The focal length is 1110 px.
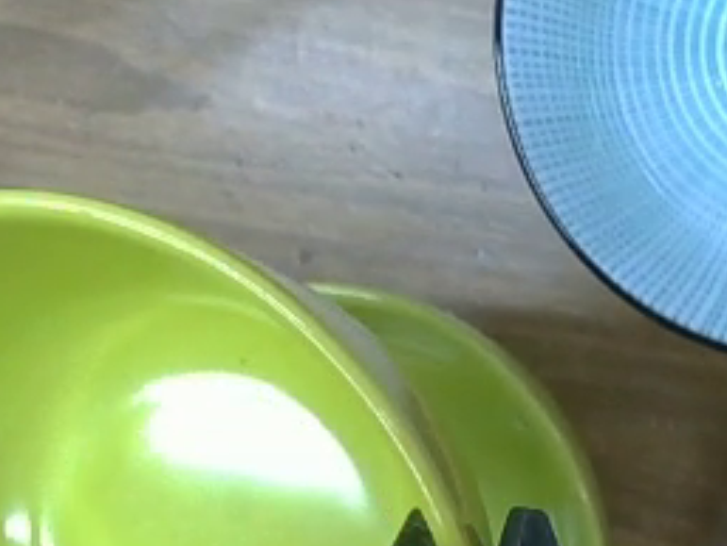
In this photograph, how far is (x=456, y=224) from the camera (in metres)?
0.262

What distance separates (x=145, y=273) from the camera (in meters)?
0.156

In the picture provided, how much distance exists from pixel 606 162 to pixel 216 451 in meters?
0.089

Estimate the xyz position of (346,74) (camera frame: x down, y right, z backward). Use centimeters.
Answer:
(-4.6, -0.3, -27.3)

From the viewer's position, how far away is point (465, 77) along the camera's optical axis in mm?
260

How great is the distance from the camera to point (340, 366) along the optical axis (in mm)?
126

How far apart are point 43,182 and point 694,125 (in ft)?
0.575

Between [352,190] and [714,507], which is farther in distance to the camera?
[352,190]

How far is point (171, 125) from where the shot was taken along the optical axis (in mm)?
294

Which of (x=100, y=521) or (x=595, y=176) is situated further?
(x=595, y=176)

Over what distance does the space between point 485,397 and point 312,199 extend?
0.315ft

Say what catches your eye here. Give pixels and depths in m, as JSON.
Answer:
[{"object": "lime-green bowl", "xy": [46, 473], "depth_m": 0.183}]

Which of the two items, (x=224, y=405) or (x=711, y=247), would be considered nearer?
(x=224, y=405)

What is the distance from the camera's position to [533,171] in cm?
19.2

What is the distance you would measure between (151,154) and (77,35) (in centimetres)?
3.7

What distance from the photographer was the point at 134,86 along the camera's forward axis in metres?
0.298

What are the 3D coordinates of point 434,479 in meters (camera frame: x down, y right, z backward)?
(0.023, 0.008, -0.124)

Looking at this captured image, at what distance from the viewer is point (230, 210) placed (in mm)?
288
